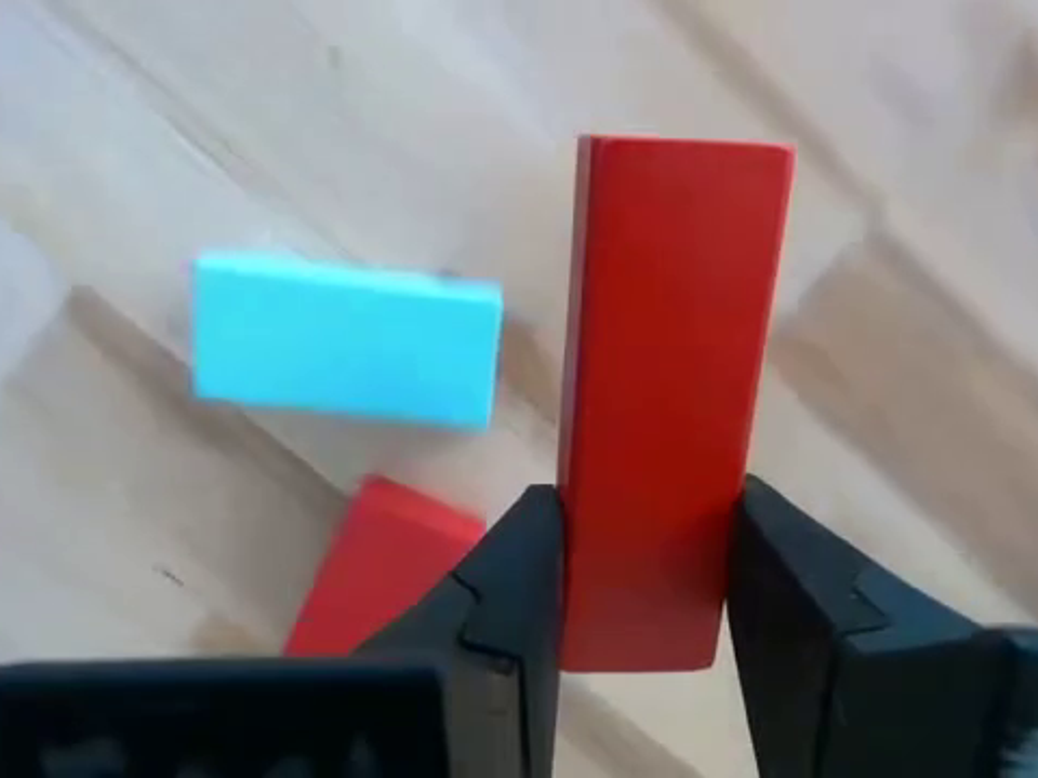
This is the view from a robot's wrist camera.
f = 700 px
Q1. Which direction, left or right from the camera's perspective, does the long red block at <682, 197> travel if someone pushes it directly away from the teal block at <327, 338>? Answer in JSON.
A1. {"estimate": "right"}

Q2. Suppose the teal block at <327, 338> stays put and the long red block at <682, 197> is blown away from it. Would the long red block at <682, 197> drift to the right in the photo? Answer in JSON.
A2. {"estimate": "yes"}

Q3. If the gripper always grabs whichever remaining object is closest to the camera, would it grab the long red block at <682, 197> later than the teal block at <327, 338>? Answer in JSON.
A3. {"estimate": "no"}

Q4. With +z pointing forward from the camera, does the long red block at <682, 197> have the lesser z coordinate compared with the teal block at <327, 338>? Answer in JSON.
A4. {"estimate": "yes"}

